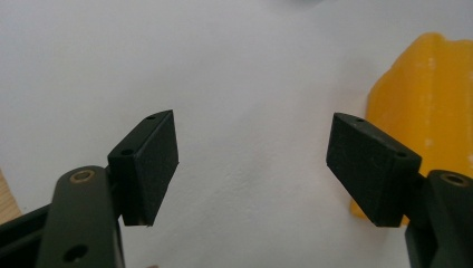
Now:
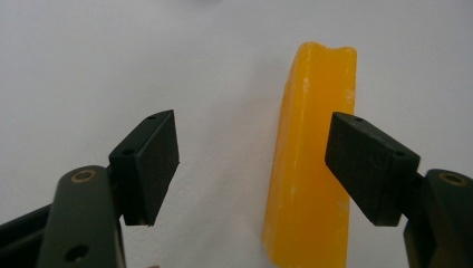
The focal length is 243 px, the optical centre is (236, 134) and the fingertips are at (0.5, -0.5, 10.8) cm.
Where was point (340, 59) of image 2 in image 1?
[460, 50]
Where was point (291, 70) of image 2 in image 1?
[402, 58]
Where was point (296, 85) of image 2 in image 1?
[414, 70]
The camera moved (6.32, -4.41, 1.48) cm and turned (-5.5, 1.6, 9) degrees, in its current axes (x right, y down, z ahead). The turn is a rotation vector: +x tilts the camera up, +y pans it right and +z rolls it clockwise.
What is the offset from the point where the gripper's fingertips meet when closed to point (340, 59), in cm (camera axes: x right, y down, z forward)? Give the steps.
Same point in image 1: (460, 50)
Lens distortion: small
Without the rotation = (460, 50) rotated by (5.5, -1.6, -9) degrees = (440, -9)
Shift in x = 440 - 340 = 100 px
Pixels from centre = 440 - 236 = 204 px
Depth = (focal length × move right - pixels from centre × move ahead) / shift = (243 × 6.32 - 204 × 1.48) / 100 = (1535.76 - 301.92) / 100 = 1233.84 / 100 = 12.3 cm
Right of the camera = (x - centre x) × depth / focal length = (340 - 236) × 12.3 / 243 = 5.3 cm
Down from the camera = (y - centre y) × depth / focal length = (59 - 134) × 12.3 / 243 = -3.8 cm
From the fingertips = (right, down, depth) - fingertips = (5.3, -3.8, 12.3) - (0.5, -0.5, 10.8) = (4.8, -3.3, 1.5) cm
Is that point where the fingertips would close? no
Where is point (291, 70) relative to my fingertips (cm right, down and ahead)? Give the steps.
Same point in image 1: (402, 58)
Lens distortion: small
Without the rotation = (402, 58) rotated by (5.5, -1.6, -9) degrees = (383, 8)
Shift in x = 383 - 291 = 92 px
Pixels from centre = 383 - 236 = 147 px
Depth = (focal length × move right - pixels from centre × move ahead) / shift = (243 × 6.32 - 147 × 1.48) / 92 = (1535.76 - 217.56) / 92 = 1318.2 / 92 = 14.3 cm
Right of the camera = (x - centre x) × depth / focal length = (291 - 236) × 14.3 / 243 = 3.2 cm
Down from the camera = (y - centre y) × depth / focal length = (70 - 134) × 14.3 / 243 = -3.8 cm
From the fingertips = (right, down, depth) - fingertips = (3.2, -3.8, 14.3) - (0.5, -0.5, 10.8) = (2.7, -3.3, 3.5) cm
Is that point where the fingertips would close? no
